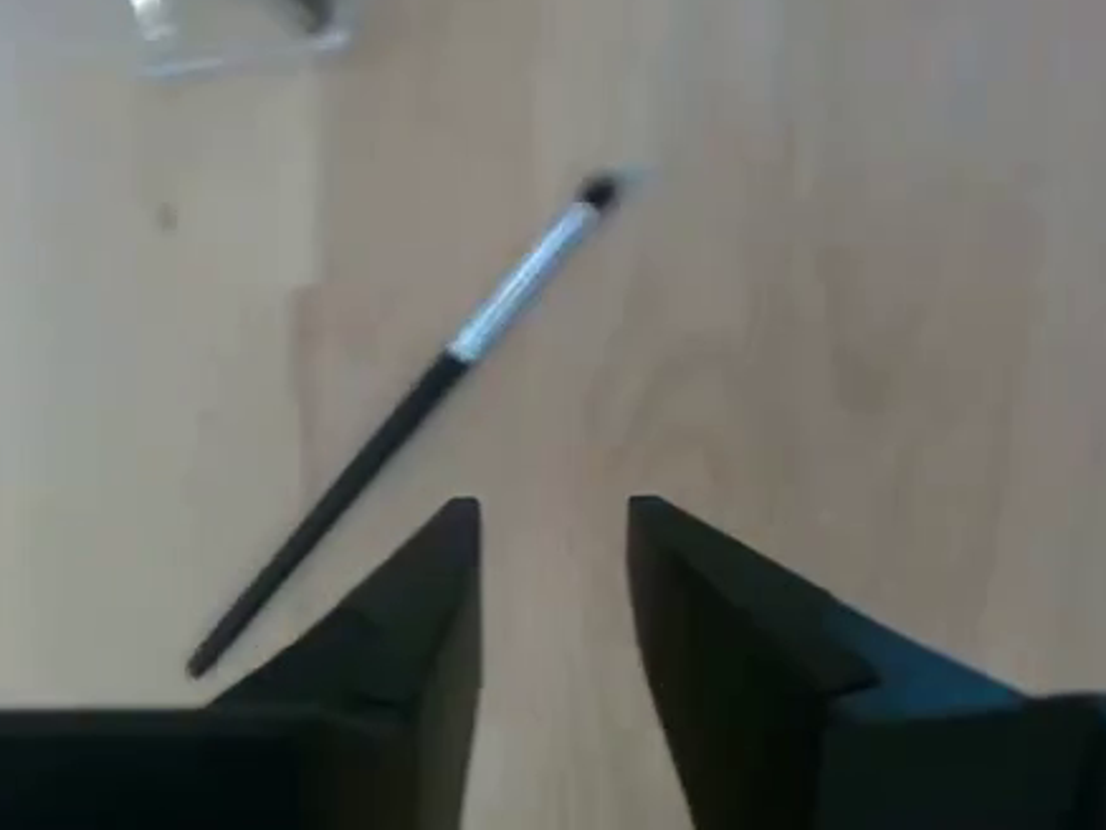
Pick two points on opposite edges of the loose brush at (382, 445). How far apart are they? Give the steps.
Actual size ≈ 16.0 cm
Edge pixels: (189, 672), (615, 175)
Size in the image = √((615 - 189)² + (672 - 175)²) = 655 px
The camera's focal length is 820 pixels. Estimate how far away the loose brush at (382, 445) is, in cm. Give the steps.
Depth = focal length × actual size / size in the image = 820 × 16.0 / 655 = 20.0 cm
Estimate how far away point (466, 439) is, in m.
0.186
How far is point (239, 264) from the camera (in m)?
0.195
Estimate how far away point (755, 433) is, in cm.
17.0
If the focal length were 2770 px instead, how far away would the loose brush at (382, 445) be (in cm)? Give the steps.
Depth = focal length × actual size / size in the image = 2770 × 16.0 / 655 = 67.7 cm
